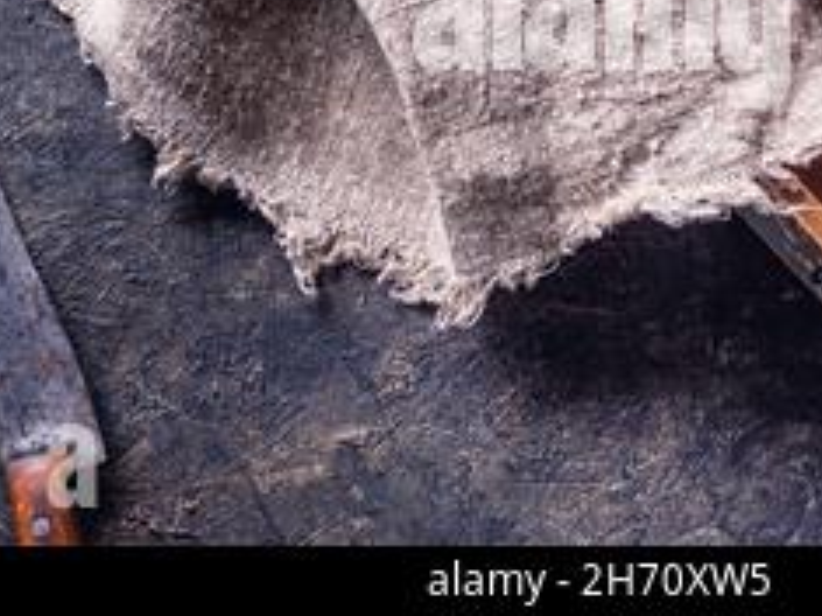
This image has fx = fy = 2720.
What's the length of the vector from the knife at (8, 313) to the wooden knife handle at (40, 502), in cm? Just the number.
6.0
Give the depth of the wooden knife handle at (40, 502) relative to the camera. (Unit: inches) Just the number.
31.6
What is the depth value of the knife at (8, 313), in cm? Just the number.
82.5
